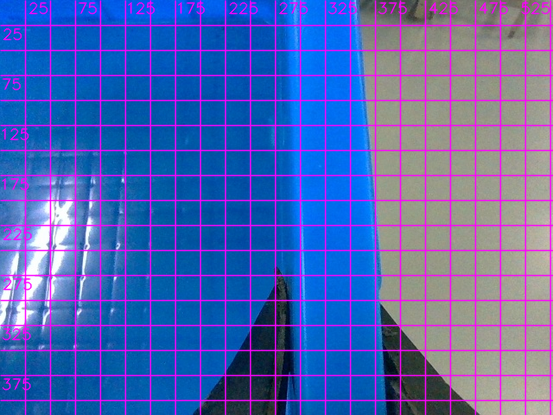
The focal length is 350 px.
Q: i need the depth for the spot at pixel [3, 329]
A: 19.7cm.
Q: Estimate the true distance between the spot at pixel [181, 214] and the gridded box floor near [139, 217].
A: 2.8cm.
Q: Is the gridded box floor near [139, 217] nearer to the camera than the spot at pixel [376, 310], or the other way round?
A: The spot at pixel [376, 310].
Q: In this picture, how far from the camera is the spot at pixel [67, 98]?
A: 24.5cm.
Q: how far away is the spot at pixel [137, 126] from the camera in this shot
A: 24.0cm.
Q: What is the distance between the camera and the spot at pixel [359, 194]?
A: 7.0cm.
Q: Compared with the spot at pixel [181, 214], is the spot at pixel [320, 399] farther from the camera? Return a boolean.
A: False
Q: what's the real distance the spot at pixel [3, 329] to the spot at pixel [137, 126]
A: 14.7cm.
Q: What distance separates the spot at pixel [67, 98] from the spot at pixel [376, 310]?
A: 26.8cm.
